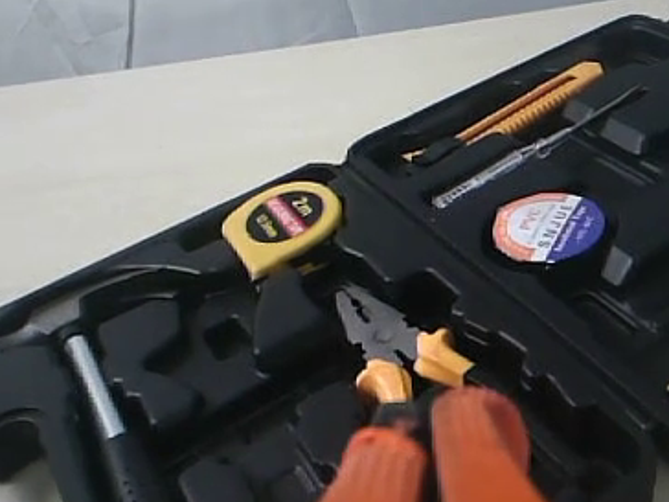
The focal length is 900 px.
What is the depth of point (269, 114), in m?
0.633
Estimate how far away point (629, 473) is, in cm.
29.9
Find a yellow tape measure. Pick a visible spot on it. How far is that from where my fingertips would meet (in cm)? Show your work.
Where the fingertips would meet: at (430, 464), depth ≈ 12.0 cm
Yellow tape measure: at (293, 216), depth ≈ 44.3 cm
Forward = object depth - fingertip depth = 44.3 - 12.0 = 32.3 cm
Right of the fingertips ≈ -6.9 cm
Down from the fingertips ≈ -3.6 cm
Distance = √(forward² + right² + down²) = √(32.3² + (-6.9)² + (-3.6)²) = 33.2 cm
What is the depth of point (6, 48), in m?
0.849
